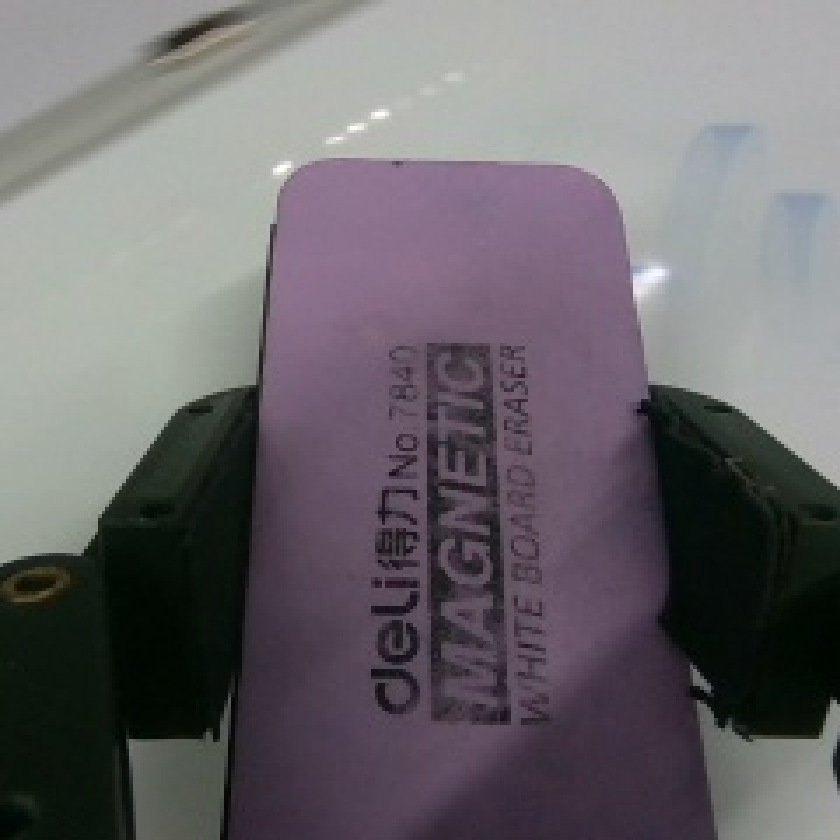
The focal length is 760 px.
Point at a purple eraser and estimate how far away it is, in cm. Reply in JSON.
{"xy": [463, 708], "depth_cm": 7.5}
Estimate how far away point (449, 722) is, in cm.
7.5
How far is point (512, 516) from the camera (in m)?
0.083
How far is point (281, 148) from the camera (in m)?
0.156
